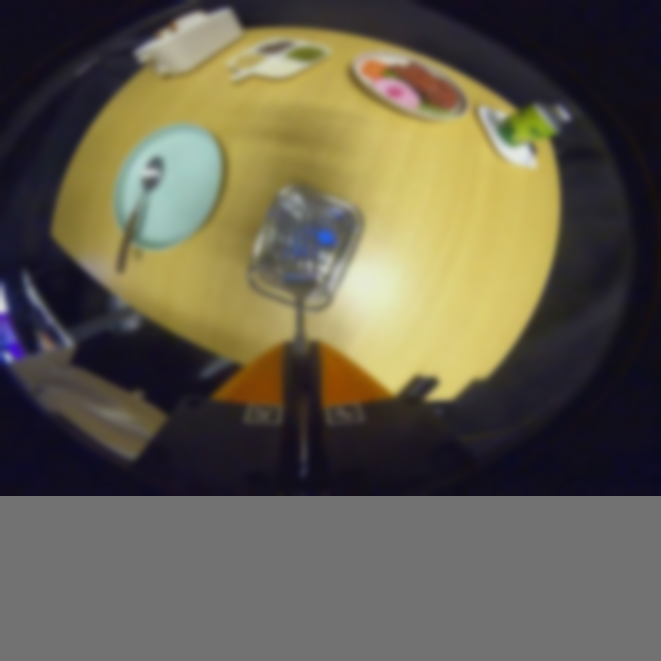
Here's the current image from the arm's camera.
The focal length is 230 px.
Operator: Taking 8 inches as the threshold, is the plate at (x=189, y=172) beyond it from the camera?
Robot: yes
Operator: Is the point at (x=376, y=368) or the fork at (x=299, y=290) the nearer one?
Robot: the fork at (x=299, y=290)
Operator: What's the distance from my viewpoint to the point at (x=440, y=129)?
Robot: about 11.0 inches
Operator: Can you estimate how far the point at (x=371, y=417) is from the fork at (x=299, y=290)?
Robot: about 4.1 inches
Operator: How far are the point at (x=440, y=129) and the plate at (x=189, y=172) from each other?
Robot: about 15.1 inches
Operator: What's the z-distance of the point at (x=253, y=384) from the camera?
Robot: about 3.1 inches
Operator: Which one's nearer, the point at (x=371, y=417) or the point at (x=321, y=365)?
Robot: the point at (x=371, y=417)
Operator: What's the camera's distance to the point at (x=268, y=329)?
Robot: about 11.0 inches
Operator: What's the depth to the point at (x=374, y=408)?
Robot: about 2.3 inches
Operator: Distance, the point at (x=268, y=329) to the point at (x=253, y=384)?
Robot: about 8.4 inches
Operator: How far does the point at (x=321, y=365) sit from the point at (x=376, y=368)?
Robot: about 9.2 inches
